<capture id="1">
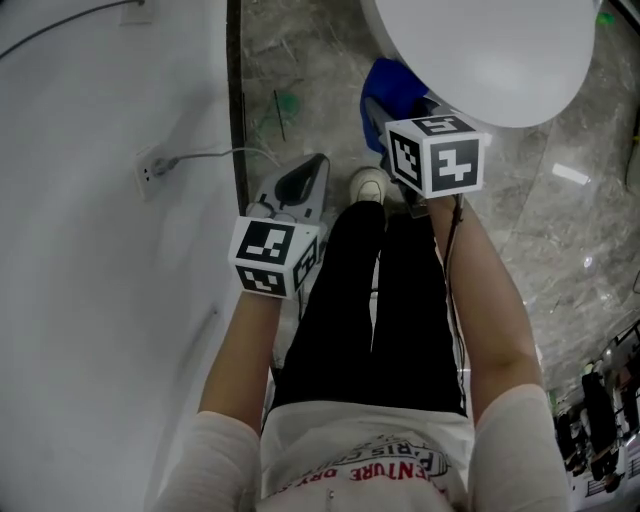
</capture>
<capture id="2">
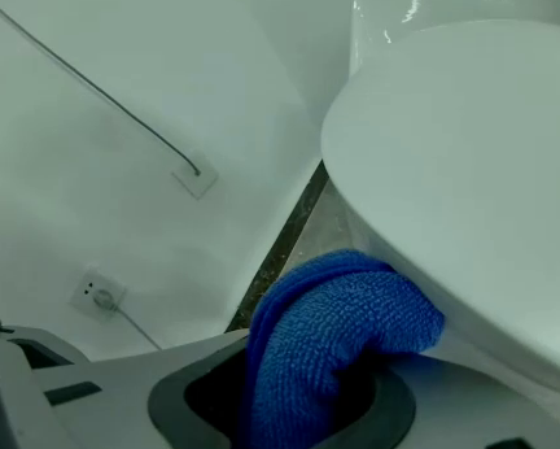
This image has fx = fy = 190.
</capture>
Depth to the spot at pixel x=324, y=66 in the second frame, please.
62.1 cm
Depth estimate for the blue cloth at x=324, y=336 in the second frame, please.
5.8 cm
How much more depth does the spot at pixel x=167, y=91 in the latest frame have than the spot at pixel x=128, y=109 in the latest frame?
5.7 cm
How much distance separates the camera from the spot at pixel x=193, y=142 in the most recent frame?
46.4 cm
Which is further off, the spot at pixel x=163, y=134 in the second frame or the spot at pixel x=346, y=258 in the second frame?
the spot at pixel x=163, y=134 in the second frame
